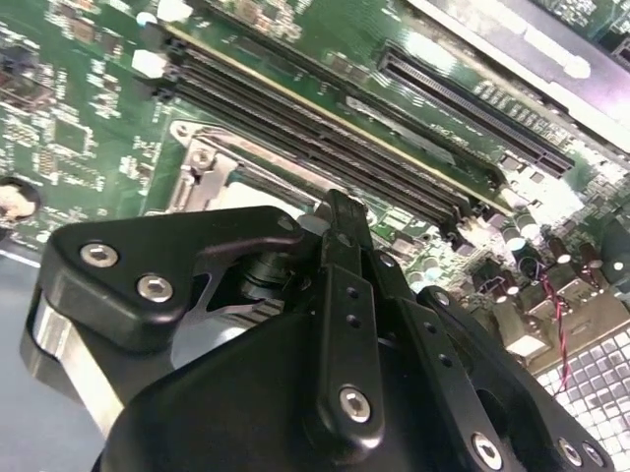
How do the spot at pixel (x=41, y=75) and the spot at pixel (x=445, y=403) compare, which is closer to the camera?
The spot at pixel (x=445, y=403)
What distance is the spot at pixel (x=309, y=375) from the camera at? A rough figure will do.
7 centimeters
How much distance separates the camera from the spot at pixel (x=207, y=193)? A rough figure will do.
18 centimeters
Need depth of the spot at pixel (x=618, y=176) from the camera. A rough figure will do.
17 centimeters
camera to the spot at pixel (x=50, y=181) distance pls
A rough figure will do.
20 centimeters
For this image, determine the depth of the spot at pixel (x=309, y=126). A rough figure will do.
16 centimeters
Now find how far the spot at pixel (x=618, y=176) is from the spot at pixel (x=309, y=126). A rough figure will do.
14 centimeters
